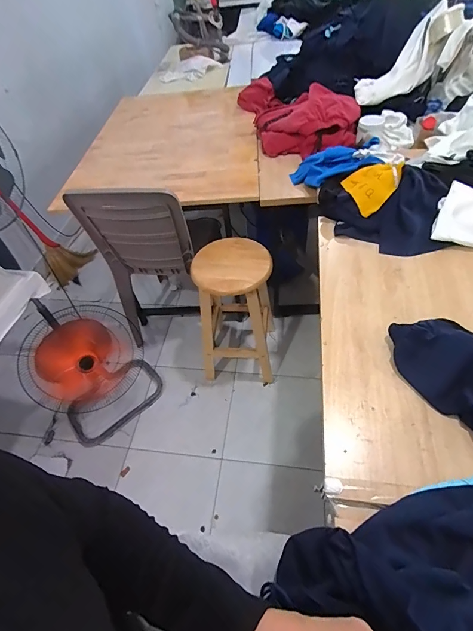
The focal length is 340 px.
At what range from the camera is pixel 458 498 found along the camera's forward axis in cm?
51.3

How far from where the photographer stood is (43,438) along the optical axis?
5.141 ft

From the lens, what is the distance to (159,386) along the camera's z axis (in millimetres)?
1643

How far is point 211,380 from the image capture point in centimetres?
163.1

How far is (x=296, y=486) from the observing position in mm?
1311

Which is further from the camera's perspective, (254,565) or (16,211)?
(16,211)

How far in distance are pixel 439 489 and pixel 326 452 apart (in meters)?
0.176

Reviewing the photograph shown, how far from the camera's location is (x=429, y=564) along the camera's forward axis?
0.463 meters

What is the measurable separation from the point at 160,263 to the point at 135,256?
0.106 metres

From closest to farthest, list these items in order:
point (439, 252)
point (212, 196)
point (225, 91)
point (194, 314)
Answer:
point (439, 252) < point (212, 196) < point (194, 314) < point (225, 91)

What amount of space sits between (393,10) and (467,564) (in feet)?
6.606

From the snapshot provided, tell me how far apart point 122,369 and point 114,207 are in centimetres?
82.8

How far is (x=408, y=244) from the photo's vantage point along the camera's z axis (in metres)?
0.915

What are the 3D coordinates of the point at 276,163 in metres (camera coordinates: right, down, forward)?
(0.167, -0.630, 1.393)

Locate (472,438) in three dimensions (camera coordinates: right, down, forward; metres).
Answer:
(0.410, 0.213, 0.584)

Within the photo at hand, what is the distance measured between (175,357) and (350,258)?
117.5 centimetres

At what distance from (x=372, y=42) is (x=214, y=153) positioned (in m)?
0.911

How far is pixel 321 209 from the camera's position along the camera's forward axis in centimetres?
105.8

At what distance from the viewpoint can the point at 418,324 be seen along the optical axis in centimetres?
68.0

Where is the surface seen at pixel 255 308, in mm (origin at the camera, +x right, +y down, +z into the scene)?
(76, -28, 1361)

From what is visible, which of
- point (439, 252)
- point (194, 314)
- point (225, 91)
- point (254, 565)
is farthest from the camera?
point (225, 91)

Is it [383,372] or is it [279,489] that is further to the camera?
[279,489]

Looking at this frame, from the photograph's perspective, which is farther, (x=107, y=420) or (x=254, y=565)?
(x=107, y=420)
